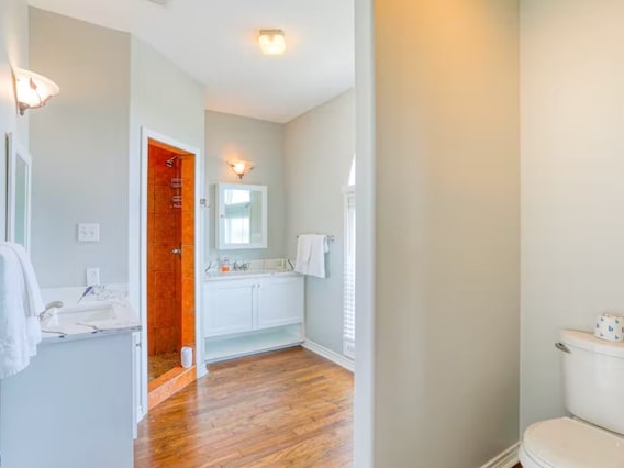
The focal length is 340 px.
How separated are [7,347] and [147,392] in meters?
1.82

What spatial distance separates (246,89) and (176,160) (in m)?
1.12

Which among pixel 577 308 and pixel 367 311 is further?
pixel 577 308

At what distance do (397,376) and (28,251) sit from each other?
2097 millimetres

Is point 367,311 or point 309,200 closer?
point 367,311

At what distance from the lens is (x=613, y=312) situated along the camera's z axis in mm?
1685

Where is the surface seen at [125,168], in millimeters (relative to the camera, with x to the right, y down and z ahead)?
(-1303, -457, 2367)

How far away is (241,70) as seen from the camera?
2.99 m

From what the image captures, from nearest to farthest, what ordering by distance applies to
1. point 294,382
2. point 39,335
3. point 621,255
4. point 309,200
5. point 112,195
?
point 39,335 → point 621,255 → point 112,195 → point 294,382 → point 309,200

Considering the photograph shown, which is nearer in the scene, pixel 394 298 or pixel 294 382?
pixel 394 298

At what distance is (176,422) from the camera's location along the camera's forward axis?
2.40 metres

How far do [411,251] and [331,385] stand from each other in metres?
2.01

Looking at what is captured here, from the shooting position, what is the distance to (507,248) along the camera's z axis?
1.96 m

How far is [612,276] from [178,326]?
368 cm

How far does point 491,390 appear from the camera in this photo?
1.87m

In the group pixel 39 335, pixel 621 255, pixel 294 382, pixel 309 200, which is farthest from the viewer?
pixel 309 200

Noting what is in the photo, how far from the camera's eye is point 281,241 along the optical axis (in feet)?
14.6

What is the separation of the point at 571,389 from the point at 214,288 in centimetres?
291

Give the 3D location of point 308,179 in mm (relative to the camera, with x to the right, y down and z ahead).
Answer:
(-47, -640, 4027)

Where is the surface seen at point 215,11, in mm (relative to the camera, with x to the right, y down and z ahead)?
(-612, -1415, 2164)

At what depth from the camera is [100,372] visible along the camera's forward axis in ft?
4.94

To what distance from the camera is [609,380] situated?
1.54 m

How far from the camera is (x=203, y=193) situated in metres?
3.40
